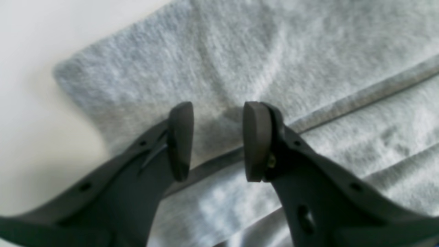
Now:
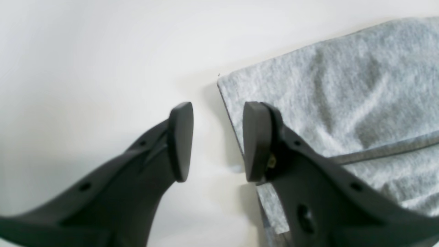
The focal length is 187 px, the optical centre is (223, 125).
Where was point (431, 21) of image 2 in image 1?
out of view
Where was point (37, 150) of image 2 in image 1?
out of view
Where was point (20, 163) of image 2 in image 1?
out of view
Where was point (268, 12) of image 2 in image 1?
out of view
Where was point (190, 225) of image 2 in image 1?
out of view
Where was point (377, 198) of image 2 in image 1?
on the gripper
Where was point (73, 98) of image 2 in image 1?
out of view
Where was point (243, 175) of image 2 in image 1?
hidden
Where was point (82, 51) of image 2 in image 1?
out of view
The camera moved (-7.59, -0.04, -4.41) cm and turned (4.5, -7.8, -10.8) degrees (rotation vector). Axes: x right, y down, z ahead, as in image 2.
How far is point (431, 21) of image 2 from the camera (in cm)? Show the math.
Match in image 1: out of view, so can't triangulate
Depth by eye ≈ 15.6 cm
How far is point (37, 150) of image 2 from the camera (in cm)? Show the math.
Match in image 1: out of view, so can't triangulate
Depth by eye ≈ 23.9 cm
